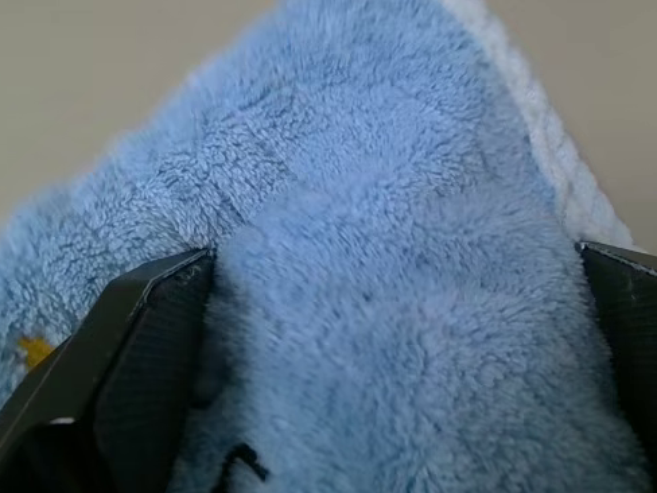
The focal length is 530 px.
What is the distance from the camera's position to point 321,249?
0.089 meters

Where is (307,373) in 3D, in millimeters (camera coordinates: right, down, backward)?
(-3, 19, -80)

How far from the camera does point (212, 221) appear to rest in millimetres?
99

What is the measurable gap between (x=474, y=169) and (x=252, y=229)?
0.042 metres

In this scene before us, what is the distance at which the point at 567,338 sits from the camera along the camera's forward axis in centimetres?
8.2

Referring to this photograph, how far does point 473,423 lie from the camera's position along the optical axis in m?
0.072

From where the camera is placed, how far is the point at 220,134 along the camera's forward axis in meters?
0.104

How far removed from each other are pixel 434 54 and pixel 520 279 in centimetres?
5.0

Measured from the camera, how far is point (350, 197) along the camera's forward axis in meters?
0.094

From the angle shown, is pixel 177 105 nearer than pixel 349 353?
No

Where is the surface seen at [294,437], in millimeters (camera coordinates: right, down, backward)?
(-5, 27, -77)

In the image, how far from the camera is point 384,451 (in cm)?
7.2

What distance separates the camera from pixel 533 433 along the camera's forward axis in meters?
0.073

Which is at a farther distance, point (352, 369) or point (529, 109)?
point (529, 109)

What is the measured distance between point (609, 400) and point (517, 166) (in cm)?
4.4

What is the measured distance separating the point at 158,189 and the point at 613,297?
3.22 inches

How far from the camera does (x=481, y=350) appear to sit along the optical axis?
77 mm

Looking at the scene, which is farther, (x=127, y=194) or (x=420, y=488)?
(x=127, y=194)

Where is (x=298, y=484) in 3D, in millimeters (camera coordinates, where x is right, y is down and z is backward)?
(-4, 33, -74)

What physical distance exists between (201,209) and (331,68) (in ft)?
0.128
